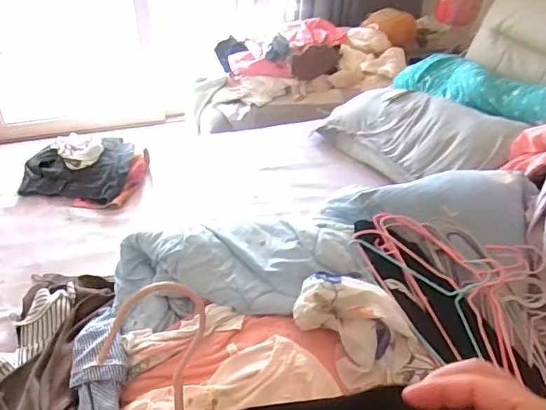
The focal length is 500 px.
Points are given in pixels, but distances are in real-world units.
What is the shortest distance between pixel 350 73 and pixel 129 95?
1.220 m

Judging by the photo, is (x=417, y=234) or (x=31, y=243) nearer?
(x=417, y=234)

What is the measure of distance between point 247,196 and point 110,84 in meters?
1.402

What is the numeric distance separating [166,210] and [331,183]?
537mm

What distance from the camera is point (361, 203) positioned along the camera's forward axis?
1.133 m

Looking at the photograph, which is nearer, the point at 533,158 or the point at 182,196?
the point at 533,158

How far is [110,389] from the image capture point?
2.850 feet

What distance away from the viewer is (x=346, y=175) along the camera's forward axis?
1632mm

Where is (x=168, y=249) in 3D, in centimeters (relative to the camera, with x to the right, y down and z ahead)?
(-21.6, 9.2, 101.6)

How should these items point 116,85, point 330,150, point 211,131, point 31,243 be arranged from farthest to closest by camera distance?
point 116,85 > point 211,131 > point 330,150 > point 31,243

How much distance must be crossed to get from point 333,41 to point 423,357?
1.699 metres

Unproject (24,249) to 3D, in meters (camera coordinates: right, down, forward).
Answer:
(-0.676, 0.121, 1.308)

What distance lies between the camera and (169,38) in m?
2.624

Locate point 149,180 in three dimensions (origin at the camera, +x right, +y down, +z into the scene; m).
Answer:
(-0.403, -0.079, 1.601)

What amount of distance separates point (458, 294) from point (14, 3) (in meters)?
2.292

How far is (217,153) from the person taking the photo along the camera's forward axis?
1802 mm

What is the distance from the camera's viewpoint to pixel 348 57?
219.6 cm

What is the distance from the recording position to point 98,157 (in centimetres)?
158.0

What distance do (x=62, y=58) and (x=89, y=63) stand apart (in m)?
0.135

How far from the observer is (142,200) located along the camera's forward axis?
1.513 m

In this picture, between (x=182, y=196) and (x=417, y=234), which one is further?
(x=182, y=196)

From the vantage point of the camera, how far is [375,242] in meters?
1.051

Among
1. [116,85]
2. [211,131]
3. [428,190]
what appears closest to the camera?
[428,190]
